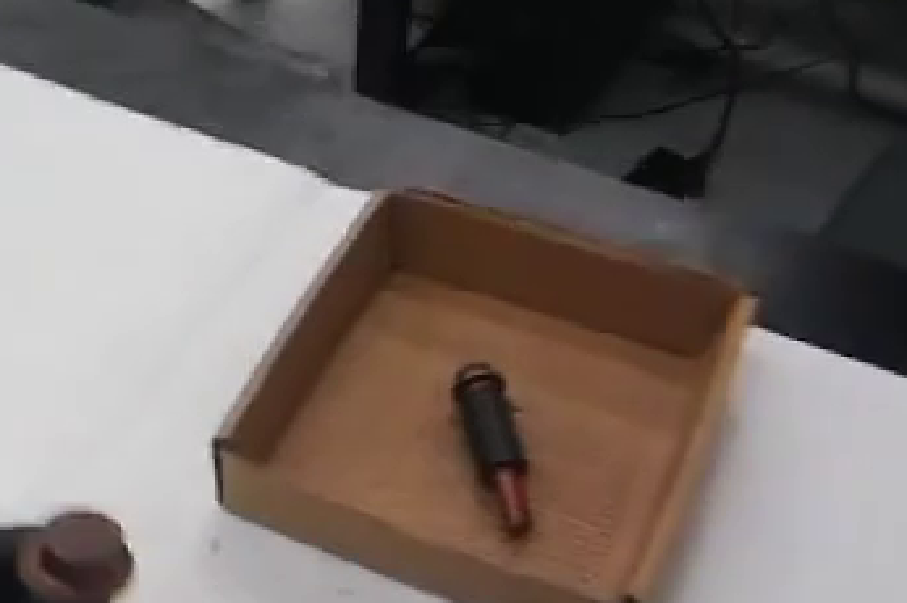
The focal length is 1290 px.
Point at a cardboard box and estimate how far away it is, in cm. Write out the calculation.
Position in the image: (336, 449)
Edges: (286, 323), (696, 482)
Apparent size = sqrt((696 - 286)**2 + (482 - 323)**2) = 440 px
Actual size ~ 15.5 cm
Distance from the camera = focal length * actual size / apparent size = 1290 * 15.5 / 440 = 45.4 cm
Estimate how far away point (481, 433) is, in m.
0.480
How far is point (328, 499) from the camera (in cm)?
43.5
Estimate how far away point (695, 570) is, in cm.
45.8
